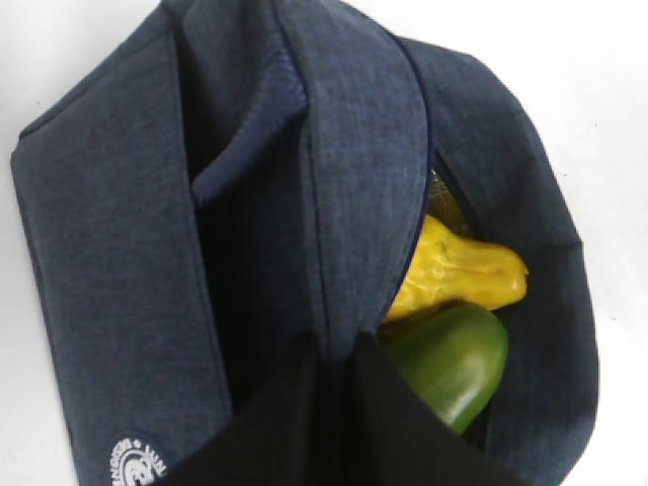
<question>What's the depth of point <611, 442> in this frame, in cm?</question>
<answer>Point <611, 442> sits about 37.1 centimetres away.</answer>
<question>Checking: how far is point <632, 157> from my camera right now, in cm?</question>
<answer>It's about 43.3 centimetres away.</answer>
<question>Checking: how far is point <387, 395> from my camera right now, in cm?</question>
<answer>Its depth is about 8.7 centimetres.</answer>
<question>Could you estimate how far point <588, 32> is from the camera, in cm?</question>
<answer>Approximately 44.2 centimetres.</answer>
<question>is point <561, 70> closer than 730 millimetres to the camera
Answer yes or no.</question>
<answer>Yes.</answer>
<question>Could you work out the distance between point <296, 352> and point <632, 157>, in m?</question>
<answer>0.435 metres or so.</answer>
